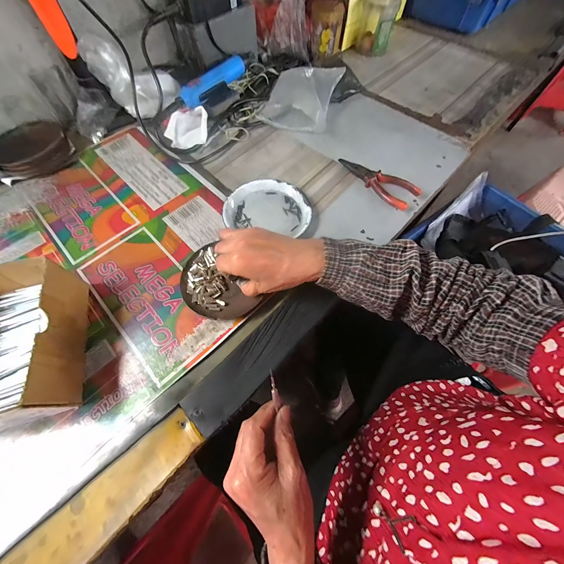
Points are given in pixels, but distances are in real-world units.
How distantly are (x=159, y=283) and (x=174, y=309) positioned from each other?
0.048 m

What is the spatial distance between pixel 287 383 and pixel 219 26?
997 mm

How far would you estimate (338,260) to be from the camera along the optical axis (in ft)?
0.841

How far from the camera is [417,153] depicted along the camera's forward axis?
0.459m

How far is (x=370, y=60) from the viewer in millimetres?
640

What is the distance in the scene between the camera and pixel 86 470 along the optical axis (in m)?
0.238

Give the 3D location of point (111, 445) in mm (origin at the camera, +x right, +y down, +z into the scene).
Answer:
(-172, 165, 246)

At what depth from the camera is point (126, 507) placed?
0.743 feet

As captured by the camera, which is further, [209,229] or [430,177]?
[430,177]

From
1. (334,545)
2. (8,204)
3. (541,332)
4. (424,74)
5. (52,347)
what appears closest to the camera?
(541,332)

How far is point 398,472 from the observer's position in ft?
0.852

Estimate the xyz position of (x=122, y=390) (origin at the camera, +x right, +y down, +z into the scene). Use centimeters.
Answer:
(-18.0, 12.2, 27.5)

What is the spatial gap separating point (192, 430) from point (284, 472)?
0.105 meters

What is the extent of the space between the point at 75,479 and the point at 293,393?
0.726 meters

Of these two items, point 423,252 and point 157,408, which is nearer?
point 157,408

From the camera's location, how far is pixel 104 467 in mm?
240

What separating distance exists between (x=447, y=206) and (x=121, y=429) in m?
0.649

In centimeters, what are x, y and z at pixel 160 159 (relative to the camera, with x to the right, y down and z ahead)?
(-22.3, -22.4, 44.7)

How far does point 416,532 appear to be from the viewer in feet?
0.672

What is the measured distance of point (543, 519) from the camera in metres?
0.158

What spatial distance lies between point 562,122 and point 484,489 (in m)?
2.694

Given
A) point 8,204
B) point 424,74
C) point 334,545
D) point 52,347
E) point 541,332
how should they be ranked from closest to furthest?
1. point 541,332
2. point 52,347
3. point 334,545
4. point 8,204
5. point 424,74

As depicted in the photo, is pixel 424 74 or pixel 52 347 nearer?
pixel 52 347
